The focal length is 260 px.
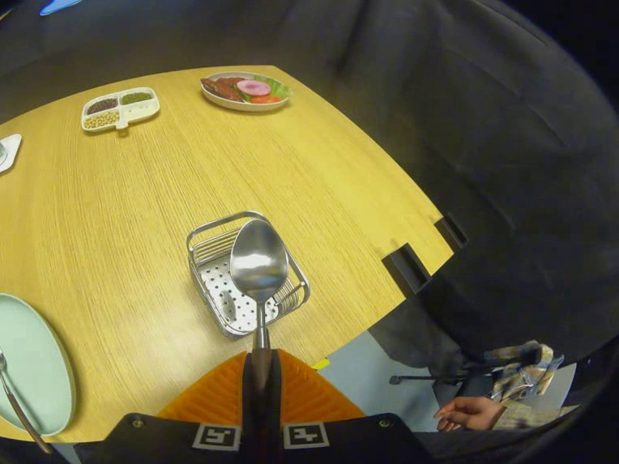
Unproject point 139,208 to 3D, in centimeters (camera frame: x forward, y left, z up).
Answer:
(28.6, 21.7, 3.8)

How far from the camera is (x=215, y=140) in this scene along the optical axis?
40.9 centimetres

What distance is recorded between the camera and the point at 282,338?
0.821 ft

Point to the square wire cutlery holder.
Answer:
[211, 252]

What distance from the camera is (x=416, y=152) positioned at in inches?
29.12

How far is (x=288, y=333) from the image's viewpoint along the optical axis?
0.256m

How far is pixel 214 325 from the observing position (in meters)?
0.239

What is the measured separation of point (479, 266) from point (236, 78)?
96.0cm

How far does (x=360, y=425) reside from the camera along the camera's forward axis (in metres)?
0.061

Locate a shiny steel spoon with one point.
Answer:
(259, 266)

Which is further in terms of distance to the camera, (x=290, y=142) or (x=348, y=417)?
(x=290, y=142)

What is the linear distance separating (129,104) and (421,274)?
0.626 m

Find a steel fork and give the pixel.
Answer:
(7,381)

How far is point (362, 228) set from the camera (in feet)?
1.270

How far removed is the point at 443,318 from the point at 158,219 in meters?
1.084

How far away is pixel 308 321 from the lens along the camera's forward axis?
0.271 m

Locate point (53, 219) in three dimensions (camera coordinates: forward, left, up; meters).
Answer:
(0.219, 0.334, 0.026)

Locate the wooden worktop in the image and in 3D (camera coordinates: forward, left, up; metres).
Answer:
(130,192), at (0.293, 0.242, 0.067)

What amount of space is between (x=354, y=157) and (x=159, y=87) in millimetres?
494

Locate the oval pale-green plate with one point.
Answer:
[45, 369]

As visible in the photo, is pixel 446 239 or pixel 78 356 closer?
pixel 78 356

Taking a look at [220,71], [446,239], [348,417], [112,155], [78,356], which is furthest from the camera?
[220,71]
